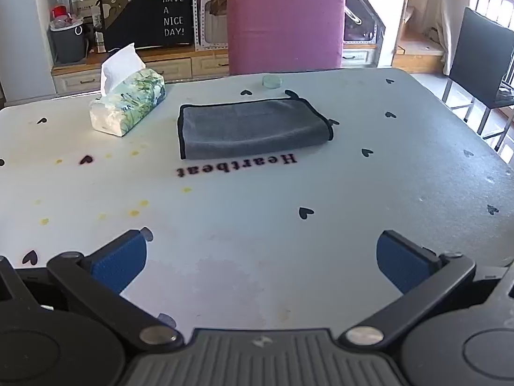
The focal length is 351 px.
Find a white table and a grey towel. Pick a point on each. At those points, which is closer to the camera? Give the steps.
White table: at (244, 213), depth ≈ 54.9 cm
Grey towel: at (253, 128), depth ≈ 71.2 cm
Comparison: 54.9 < 71.2
Closer to the camera: white table
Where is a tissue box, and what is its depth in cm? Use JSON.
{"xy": [128, 103], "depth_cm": 67.7}
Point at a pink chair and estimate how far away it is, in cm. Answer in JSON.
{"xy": [286, 28], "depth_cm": 206.2}
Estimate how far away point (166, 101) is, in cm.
80.4
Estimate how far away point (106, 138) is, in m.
0.686
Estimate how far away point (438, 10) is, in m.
2.764
